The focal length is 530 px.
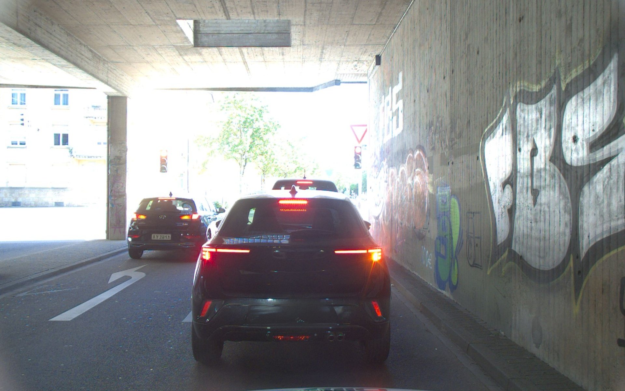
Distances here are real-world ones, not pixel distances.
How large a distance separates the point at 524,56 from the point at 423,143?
4.01m

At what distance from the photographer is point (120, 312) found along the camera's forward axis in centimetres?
664

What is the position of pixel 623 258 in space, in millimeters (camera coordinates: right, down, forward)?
(2074, 428, 3563)

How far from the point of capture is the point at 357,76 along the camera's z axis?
52.4ft

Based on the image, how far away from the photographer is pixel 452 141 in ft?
24.4

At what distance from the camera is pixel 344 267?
441 centimetres

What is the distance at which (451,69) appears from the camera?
296 inches

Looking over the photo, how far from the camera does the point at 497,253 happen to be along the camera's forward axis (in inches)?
229

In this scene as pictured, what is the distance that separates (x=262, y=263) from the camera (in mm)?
4286

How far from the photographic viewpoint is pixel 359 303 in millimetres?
4426

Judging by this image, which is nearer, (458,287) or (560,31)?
(560,31)

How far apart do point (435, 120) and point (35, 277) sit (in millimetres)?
7025

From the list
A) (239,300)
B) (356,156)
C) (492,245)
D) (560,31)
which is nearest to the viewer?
(239,300)

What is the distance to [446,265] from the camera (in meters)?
7.68

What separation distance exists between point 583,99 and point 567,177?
24.8 inches

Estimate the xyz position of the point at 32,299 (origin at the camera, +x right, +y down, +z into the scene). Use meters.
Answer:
(-4.03, 1.44, 7.41)

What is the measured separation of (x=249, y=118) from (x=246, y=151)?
16.5 feet

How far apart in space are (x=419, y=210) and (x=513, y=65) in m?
4.37

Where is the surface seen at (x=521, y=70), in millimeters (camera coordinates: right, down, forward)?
(2017, -1148, 5204)

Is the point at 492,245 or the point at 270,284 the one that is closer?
the point at 270,284

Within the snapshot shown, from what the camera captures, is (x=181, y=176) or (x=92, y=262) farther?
(x=181, y=176)

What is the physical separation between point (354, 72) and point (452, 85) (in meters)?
8.29

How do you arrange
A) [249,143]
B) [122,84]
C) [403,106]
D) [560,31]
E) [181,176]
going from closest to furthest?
[560,31] → [403,106] → [122,84] → [249,143] → [181,176]
